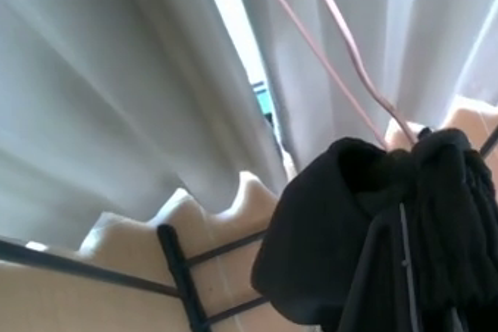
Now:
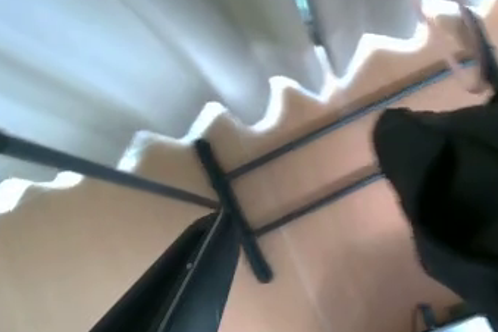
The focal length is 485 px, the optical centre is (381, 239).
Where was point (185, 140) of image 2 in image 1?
[151, 223]
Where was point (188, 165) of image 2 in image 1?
[151, 247]
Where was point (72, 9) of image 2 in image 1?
[60, 114]
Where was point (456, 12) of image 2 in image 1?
[414, 128]
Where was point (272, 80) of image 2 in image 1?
[239, 173]
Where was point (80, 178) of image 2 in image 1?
hidden
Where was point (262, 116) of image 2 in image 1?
[228, 206]
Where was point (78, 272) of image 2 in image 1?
out of view
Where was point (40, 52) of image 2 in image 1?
[22, 147]
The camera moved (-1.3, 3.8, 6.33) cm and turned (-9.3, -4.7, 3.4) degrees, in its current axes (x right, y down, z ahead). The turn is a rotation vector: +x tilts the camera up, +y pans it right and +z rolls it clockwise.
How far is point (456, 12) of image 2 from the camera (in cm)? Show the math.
Match in image 1: (414, 128)
Lens distortion: small
Without the rotation = (414, 128) rotated by (9.3, 4.7, -3.4) degrees = (448, 37)
Parallax in y = 37 - 12 = 25 px
Pixels from centre = 37 - 239 = -202 px
Depth = (focal length * move down - pixels from centre * move ahead) / parallax = (485 * 3.8 - (-202) * 6.33) / 25 = (1843 - (-1278.66)) / 25 = 3121.66 / 25 = 124.9 cm
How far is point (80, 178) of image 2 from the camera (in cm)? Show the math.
Match in image 1: hidden, so can't triangulate
Estimated depth ~ 126.2 cm
